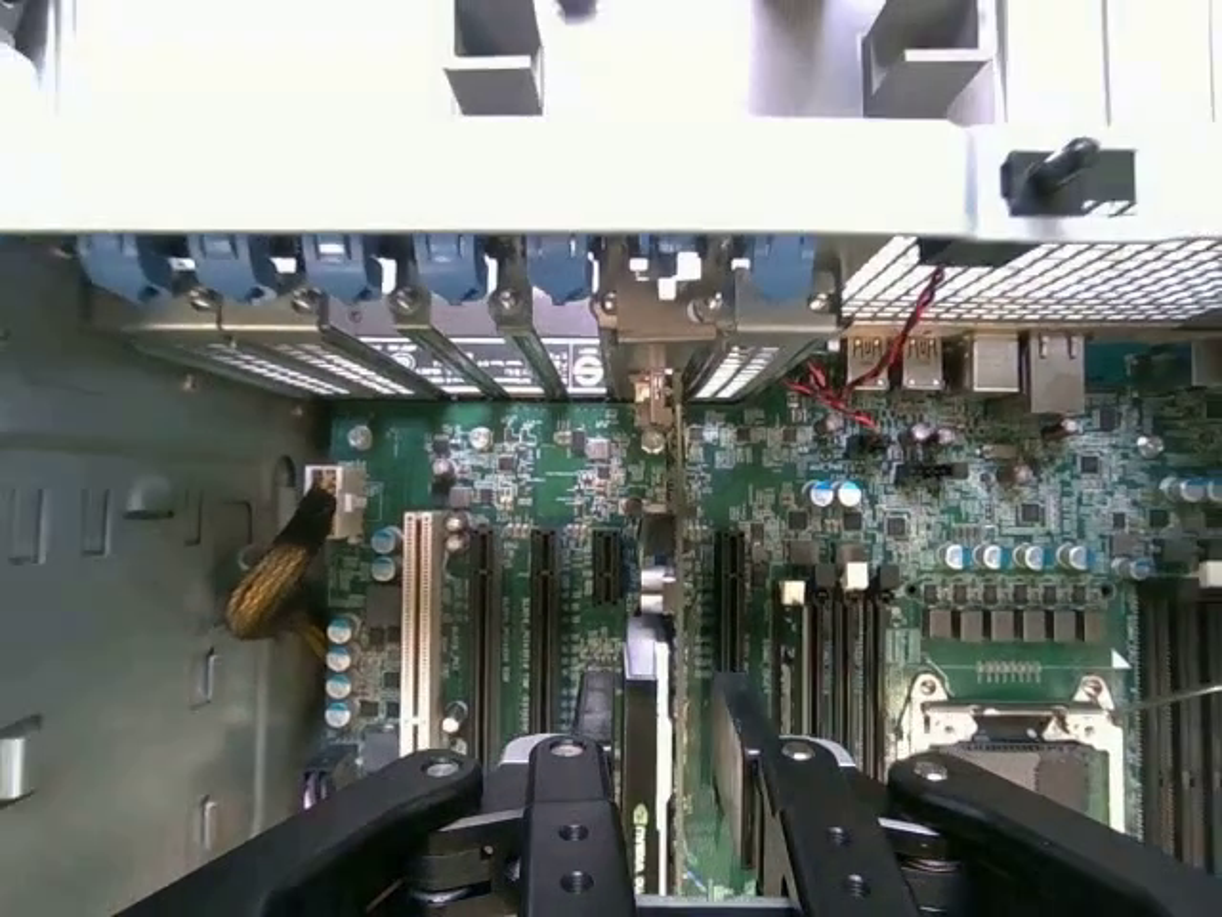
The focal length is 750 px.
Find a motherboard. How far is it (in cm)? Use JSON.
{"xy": [957, 577], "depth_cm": 25.3}
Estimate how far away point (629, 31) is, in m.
0.28
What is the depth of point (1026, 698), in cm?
25.1
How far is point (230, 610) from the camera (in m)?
0.19
